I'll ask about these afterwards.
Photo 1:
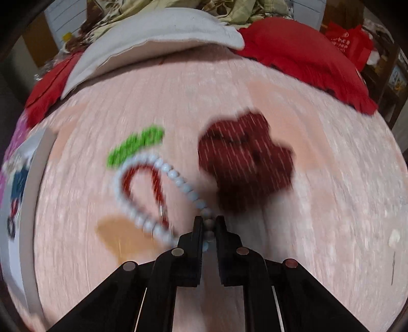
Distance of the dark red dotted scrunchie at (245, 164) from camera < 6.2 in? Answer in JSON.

{"result": true}

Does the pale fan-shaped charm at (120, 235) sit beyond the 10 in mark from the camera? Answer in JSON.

{"result": false}

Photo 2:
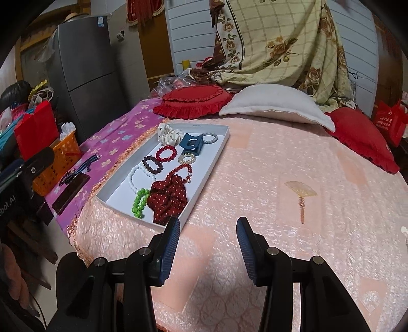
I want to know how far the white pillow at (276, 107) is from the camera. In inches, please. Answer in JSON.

{"result_in": 17.8}

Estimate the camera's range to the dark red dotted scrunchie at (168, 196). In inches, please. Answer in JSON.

{"result_in": 10.6}

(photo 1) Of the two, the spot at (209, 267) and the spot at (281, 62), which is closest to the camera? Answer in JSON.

{"result": "spot at (209, 267)"}

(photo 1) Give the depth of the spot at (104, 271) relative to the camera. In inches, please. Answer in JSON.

{"result_in": 4.4}

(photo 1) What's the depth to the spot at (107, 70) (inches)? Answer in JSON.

{"result_in": 8.9}

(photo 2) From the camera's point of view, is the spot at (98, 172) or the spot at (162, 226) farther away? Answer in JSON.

{"result": "spot at (98, 172)"}

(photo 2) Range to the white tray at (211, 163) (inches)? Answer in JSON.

{"result_in": 12.6}

